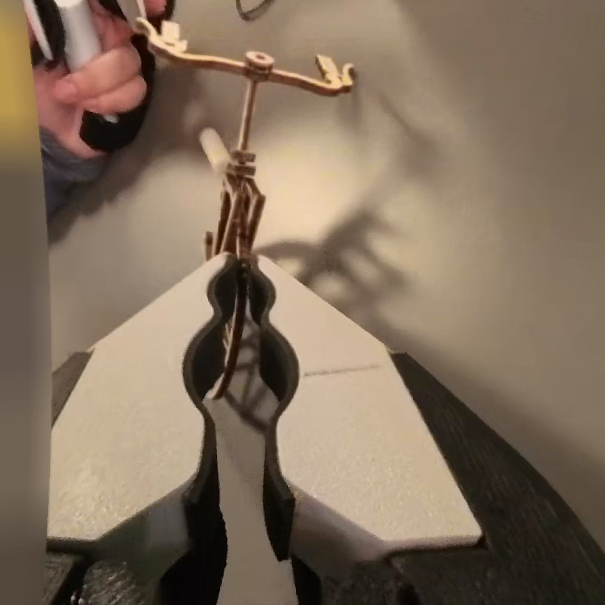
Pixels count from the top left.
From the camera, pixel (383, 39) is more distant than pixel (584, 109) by 2 inches.
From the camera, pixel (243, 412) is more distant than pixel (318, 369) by 3 inches.
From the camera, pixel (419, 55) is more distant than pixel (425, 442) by 3 inches.
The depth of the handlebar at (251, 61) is 6 inches.
